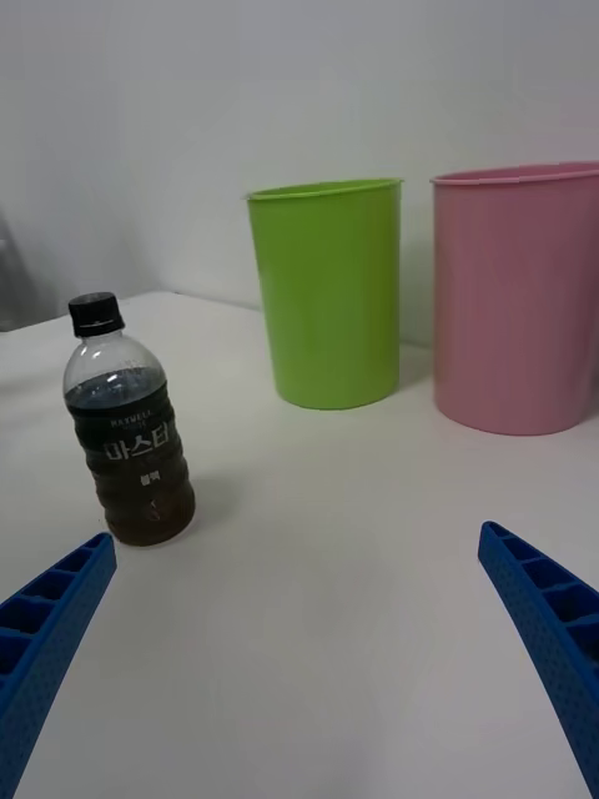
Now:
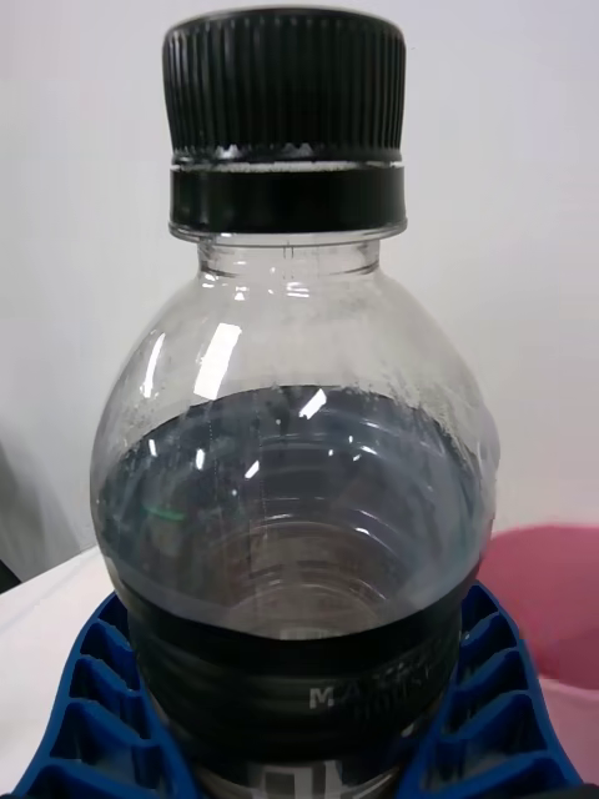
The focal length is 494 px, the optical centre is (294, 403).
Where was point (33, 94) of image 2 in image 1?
out of view
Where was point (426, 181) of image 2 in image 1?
out of view
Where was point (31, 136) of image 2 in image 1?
out of view
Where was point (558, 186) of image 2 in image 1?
out of view
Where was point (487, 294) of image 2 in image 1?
out of view
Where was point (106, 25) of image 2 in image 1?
out of view
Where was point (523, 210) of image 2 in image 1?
out of view
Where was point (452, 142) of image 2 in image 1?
out of view
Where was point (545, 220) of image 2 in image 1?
out of view
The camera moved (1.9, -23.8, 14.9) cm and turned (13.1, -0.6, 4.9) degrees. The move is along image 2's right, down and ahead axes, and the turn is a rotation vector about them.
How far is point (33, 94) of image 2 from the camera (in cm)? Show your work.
In image 1: out of view, so can't triangulate
Depth by eye: about 70.3 cm
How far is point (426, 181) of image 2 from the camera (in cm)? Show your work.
In image 1: out of view, so can't triangulate
Depth by eye: about 37.6 cm
